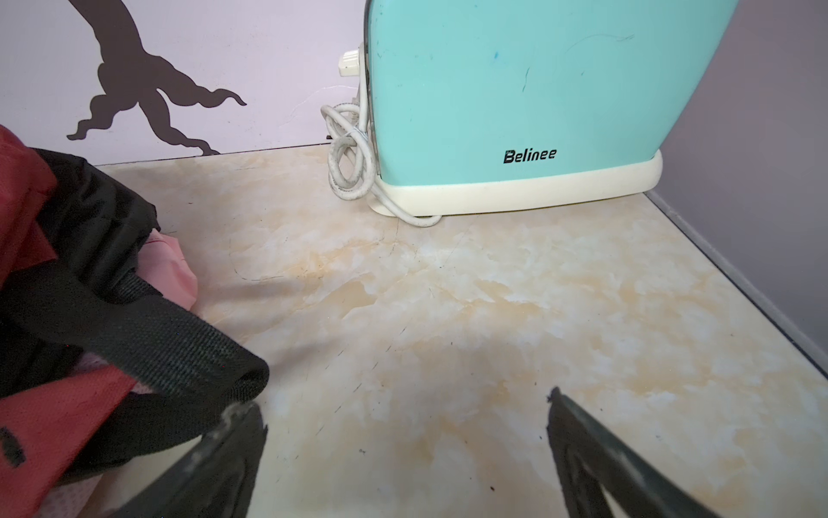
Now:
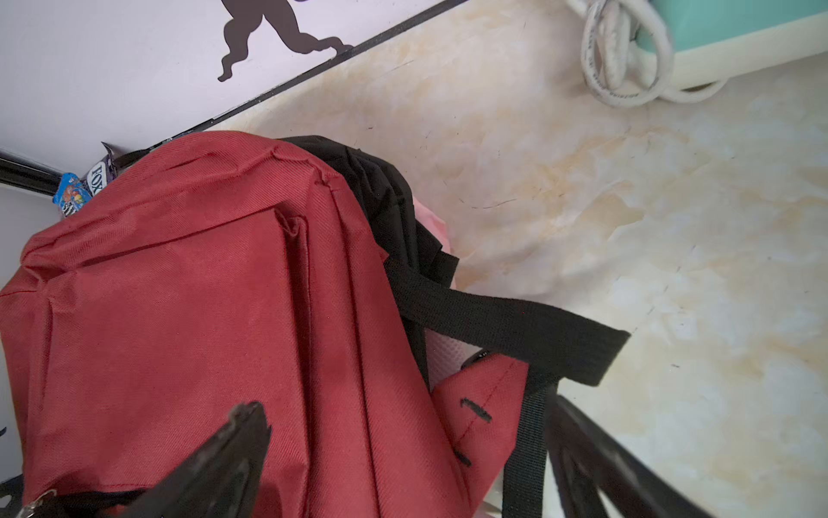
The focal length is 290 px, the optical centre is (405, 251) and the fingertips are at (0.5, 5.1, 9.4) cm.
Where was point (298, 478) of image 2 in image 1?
out of view
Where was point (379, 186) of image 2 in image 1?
[95, 197]
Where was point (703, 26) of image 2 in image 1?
[416, 174]
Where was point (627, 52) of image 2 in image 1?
[372, 179]
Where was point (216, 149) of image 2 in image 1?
out of view
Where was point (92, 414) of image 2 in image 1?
out of view
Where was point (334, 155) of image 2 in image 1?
[63, 162]
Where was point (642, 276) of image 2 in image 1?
[359, 353]
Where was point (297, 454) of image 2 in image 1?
out of view
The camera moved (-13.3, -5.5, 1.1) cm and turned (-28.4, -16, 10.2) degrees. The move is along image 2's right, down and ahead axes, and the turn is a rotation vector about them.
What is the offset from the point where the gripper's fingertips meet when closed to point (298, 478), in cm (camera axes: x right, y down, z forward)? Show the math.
Same point in image 1: out of view, so can't triangulate
Depth ≈ 14.3 cm
Right of the camera ≈ -5.3 cm
Down from the camera ≈ 10.5 cm
From the fingertips = (right, down, depth) - fingertips = (-5.3, 10.5, 14.3) - (0.5, 5.1, 9.4) = (-5.8, 5.4, 4.9) cm
Would the fingertips close on that exact spot? no
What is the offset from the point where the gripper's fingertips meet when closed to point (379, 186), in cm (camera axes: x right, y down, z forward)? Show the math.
Same point in image 1: (95, 197)
Lens distortion: small
Without the rotation = (95, 197) rotated by (28.4, 16, -10.2) degrees = (182, 106)
Disparity in x = 182 - 379 = -197 px
Pixels from centre = 182 - 405 = -223 px
Depth = (focal length · move right - pixels from centre · move ahead) / disparity = (290 · (-13.3) - (-223) · 1.1) / (-197) = (-3857 - (-245.3)) / (-197) = -3611.7 / (-197) = 18.3 cm
Right of the camera ≈ -1.7 cm
Down from the camera ≈ -3.9 cm
From the fingertips = (right, down, depth) - fingertips = (-1.7, -3.9, 18.3) - (0.5, 5.1, 9.4) = (-2.2, -9.0, 8.9) cm
Would the fingertips close on that exact spot? no
